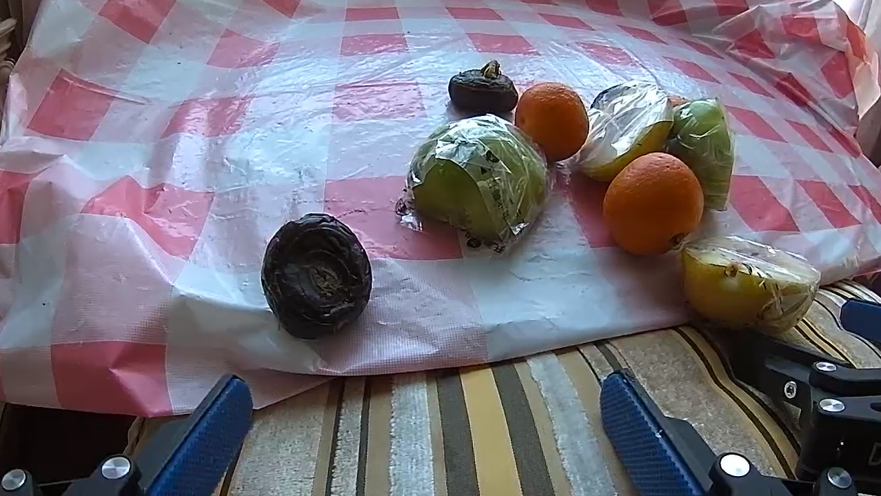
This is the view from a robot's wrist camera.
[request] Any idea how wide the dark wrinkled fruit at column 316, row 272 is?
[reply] ~3.5 centimetres.
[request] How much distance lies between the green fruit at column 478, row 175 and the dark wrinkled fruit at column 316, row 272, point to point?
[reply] ~6.8 centimetres.
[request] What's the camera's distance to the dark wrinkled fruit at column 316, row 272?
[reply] ~13.2 centimetres.
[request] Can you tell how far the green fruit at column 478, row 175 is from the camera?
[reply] ~15.5 centimetres.
